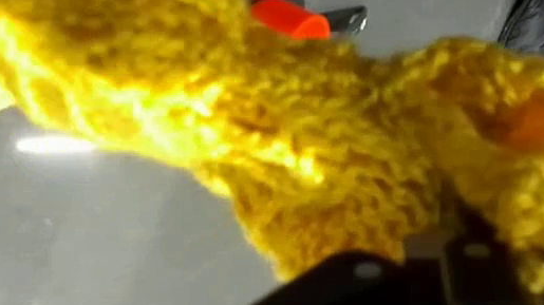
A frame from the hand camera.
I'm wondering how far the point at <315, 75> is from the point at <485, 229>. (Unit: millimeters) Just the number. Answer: 46
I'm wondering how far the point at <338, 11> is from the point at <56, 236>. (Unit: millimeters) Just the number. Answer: 217
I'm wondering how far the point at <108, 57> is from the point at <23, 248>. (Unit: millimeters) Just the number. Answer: 302
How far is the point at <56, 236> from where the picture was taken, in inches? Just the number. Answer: 17.4
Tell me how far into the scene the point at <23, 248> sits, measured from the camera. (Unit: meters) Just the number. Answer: 0.430
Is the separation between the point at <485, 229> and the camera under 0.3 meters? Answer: Yes
